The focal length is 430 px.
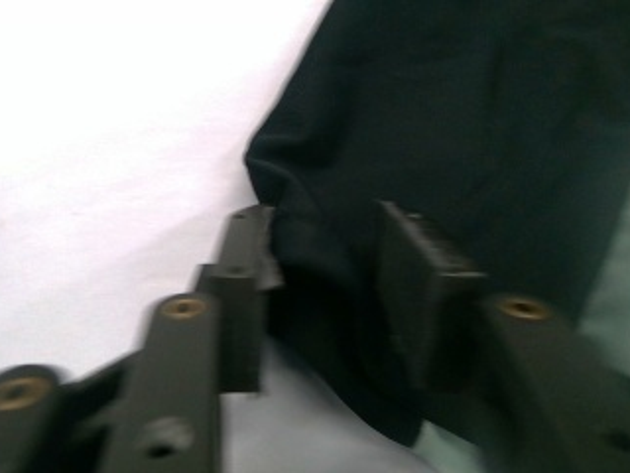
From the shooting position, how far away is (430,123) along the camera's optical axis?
11.5 centimetres

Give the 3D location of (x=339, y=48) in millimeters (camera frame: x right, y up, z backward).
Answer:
(6, 51, -116)

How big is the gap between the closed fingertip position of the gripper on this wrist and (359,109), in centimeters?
3.7

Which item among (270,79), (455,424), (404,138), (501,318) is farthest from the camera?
(270,79)

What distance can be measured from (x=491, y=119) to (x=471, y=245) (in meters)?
0.04

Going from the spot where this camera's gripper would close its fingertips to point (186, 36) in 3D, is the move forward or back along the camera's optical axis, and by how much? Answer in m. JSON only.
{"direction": "forward", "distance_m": 0.030}

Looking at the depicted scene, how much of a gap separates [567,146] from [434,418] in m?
0.07

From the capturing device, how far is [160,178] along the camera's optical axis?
12.1 cm

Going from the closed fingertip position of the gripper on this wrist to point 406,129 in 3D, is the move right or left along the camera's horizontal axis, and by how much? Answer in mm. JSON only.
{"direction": "right", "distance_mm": 23}

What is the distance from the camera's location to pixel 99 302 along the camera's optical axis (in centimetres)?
10.7

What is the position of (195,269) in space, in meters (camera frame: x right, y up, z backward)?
(-0.032, -0.009, -0.112)

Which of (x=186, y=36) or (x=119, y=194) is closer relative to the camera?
(x=119, y=194)

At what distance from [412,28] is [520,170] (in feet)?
0.17

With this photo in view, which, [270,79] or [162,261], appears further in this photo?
[270,79]

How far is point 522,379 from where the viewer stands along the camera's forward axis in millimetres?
56

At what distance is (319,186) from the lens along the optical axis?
10.4 centimetres

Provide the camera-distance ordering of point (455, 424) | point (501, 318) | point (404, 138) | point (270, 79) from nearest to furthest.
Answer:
point (501, 318) → point (455, 424) → point (404, 138) → point (270, 79)

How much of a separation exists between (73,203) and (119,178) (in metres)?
0.01

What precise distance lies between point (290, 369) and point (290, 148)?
53 millimetres

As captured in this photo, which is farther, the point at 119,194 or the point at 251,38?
the point at 251,38

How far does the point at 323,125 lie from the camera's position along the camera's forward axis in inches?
4.23

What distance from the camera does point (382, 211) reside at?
9.6 cm

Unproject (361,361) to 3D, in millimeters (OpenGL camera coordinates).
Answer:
(9, -26, -89)

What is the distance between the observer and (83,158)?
0.399ft

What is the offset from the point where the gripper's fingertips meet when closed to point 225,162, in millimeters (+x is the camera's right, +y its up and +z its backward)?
(-28, 24, -13)

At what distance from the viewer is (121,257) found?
4.39 inches

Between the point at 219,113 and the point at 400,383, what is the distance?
0.306 ft
